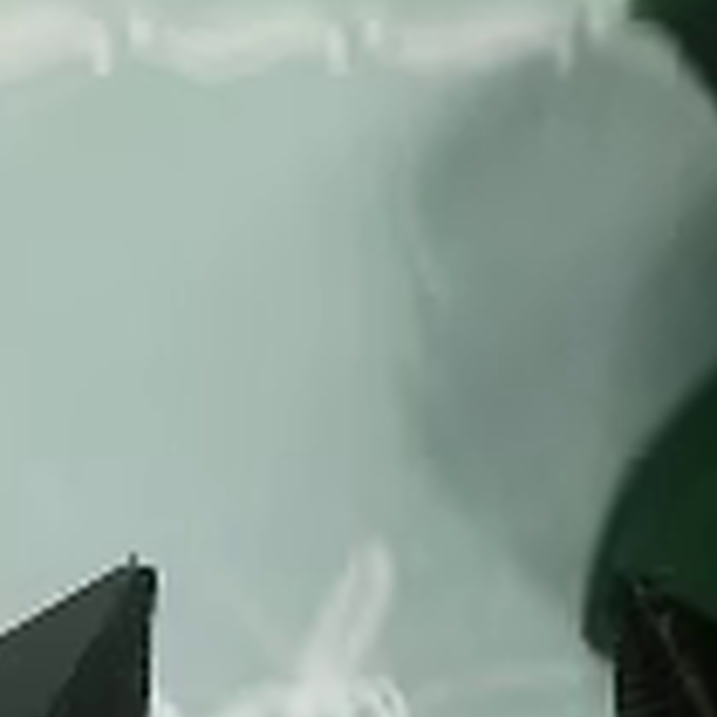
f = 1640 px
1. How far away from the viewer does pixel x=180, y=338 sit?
about 26 cm
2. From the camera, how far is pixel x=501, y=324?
about 26 cm
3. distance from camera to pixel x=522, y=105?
about 26 cm
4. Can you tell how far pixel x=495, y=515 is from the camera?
about 27 cm
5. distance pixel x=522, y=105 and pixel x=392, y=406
about 5 cm
